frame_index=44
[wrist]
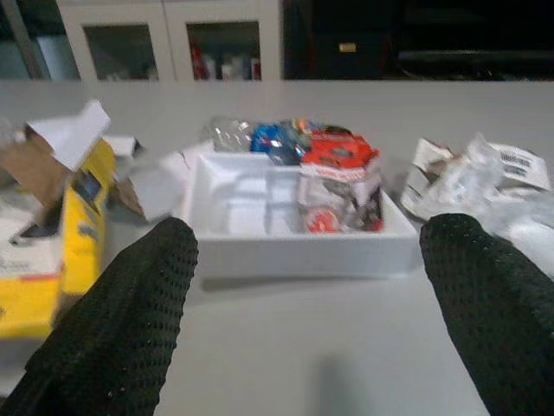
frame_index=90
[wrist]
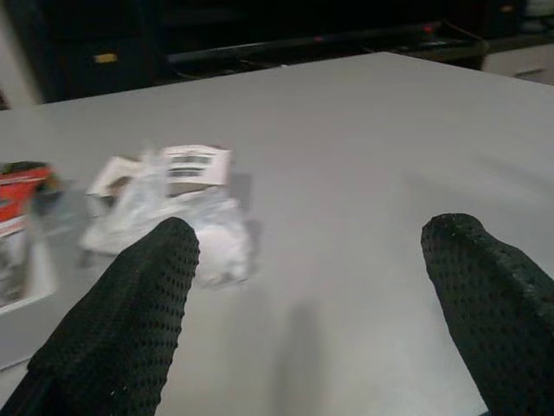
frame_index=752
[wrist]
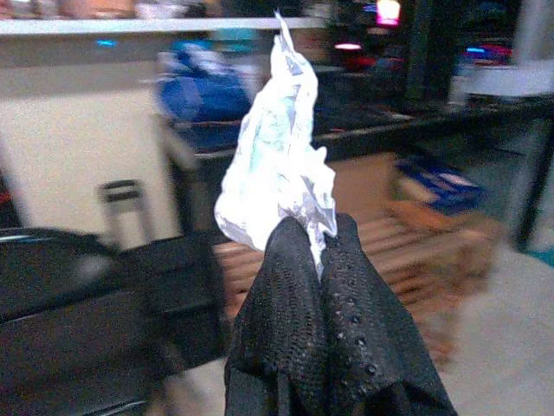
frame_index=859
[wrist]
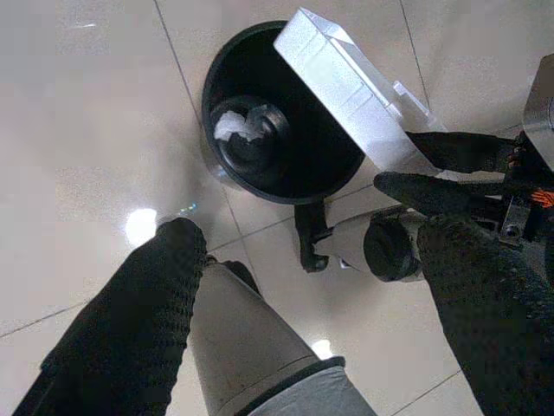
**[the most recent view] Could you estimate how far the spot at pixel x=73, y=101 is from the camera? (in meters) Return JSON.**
{"value_m": 0.571}

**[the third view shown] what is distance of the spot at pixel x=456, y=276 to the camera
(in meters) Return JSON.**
{"value_m": 0.880}

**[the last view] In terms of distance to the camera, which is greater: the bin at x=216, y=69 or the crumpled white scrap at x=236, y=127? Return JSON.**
{"value": "crumpled white scrap"}

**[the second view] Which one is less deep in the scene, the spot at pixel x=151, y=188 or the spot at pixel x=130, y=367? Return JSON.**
{"value": "spot at pixel x=130, y=367"}

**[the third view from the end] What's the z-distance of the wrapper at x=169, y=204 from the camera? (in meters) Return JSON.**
{"value_m": 0.221}

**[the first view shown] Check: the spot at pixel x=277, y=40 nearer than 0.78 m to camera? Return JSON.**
{"value": false}

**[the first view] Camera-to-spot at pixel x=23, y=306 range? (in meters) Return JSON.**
{"value_m": 0.173}

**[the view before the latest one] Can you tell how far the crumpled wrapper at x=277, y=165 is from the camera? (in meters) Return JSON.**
{"value_m": 0.121}

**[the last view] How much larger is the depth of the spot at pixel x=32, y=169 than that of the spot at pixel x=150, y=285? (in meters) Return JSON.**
{"value_m": 0.485}

